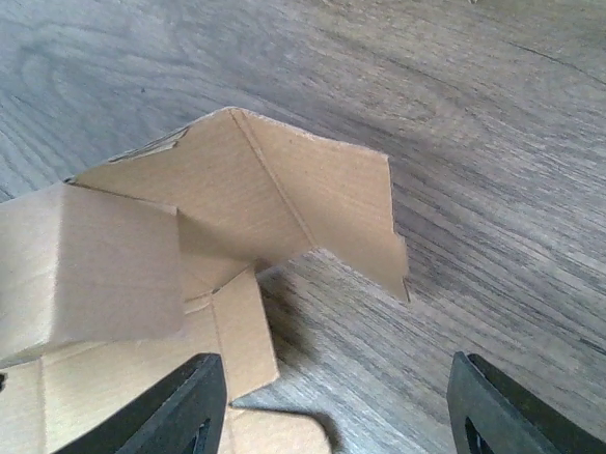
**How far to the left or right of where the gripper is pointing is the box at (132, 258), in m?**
0.071m to the left

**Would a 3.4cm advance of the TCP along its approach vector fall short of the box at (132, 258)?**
yes

